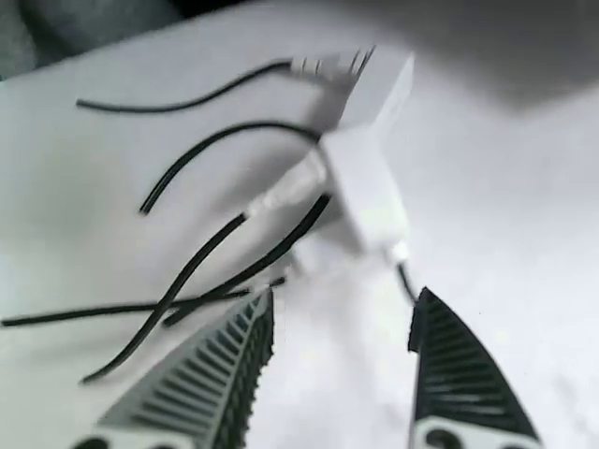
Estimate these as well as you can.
[request] which is deeper the spot at pixel (468, 346) or the white outlet block at (367, 178)
[reply] white outlet block at (367, 178)
[request] please estimate depth for the spot at pixel (520, 137)
(Unit: millimetres) Digits only.
[reply] 208
[request] From the camera, how far is the spot at pixel (518, 275)? (Unit: millimetres) Digits only.
[reply] 193
[request] Depth of the spot at pixel (157, 329) from the viewer? (Unit: millimetres) Digits only.
[reply] 212
